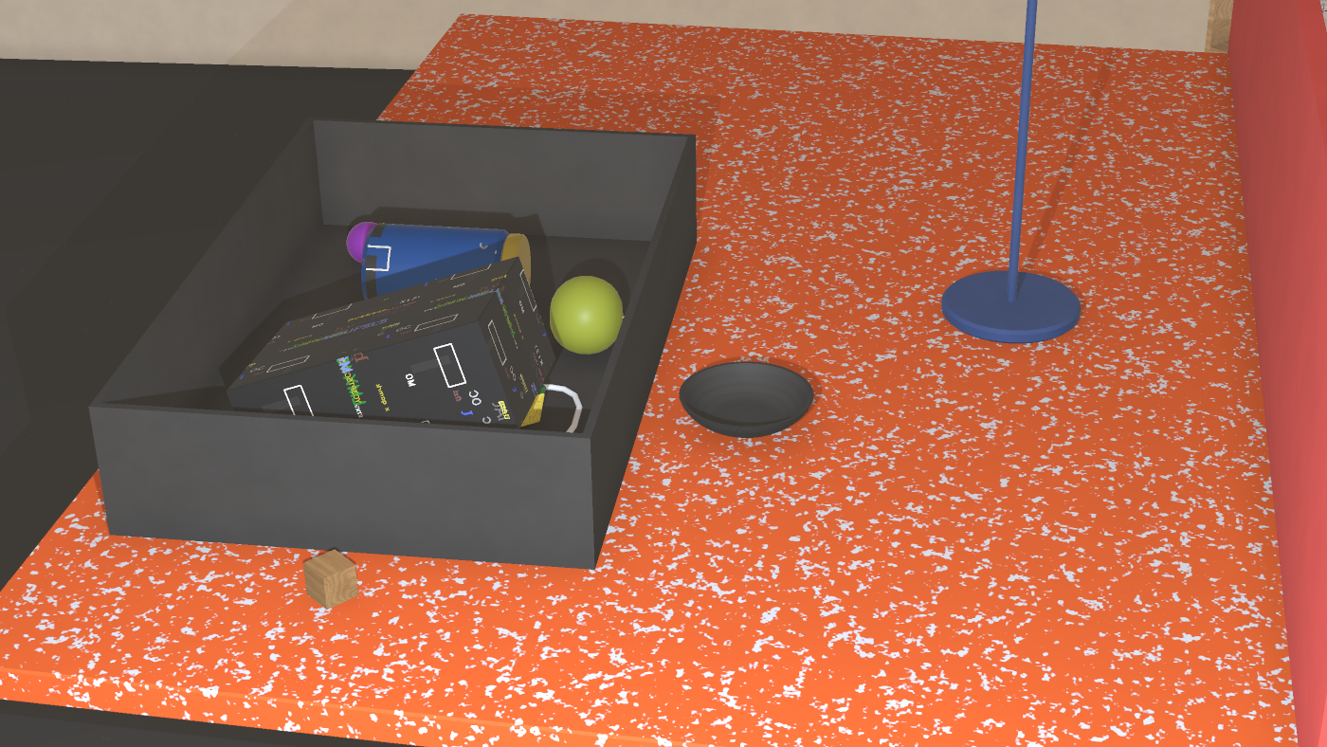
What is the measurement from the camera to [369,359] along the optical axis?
1709 mm

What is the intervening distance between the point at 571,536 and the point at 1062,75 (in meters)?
1.19

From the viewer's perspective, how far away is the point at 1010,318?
2.04m

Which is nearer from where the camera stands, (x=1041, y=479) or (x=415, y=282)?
(x=1041, y=479)

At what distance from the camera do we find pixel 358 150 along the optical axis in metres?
2.23

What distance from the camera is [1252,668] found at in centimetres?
158.7

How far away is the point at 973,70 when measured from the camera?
104.13 inches

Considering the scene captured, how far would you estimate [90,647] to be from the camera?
1630mm

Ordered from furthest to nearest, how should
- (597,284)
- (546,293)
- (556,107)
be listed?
1. (556,107)
2. (546,293)
3. (597,284)

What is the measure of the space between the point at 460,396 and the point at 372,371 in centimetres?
7.2

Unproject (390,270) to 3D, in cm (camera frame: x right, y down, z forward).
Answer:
(-25.6, -9.7, 204.2)

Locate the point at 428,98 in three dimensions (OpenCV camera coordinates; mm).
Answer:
(-280, -328, 2592)

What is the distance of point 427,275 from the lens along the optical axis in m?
2.04

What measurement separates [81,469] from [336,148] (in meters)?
1.29

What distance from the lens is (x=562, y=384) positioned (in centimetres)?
196.8

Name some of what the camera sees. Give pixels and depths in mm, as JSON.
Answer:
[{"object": "bowl", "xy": [746, 398], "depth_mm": 1938}]

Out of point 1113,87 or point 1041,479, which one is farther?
point 1113,87

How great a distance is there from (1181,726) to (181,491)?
2.595 feet
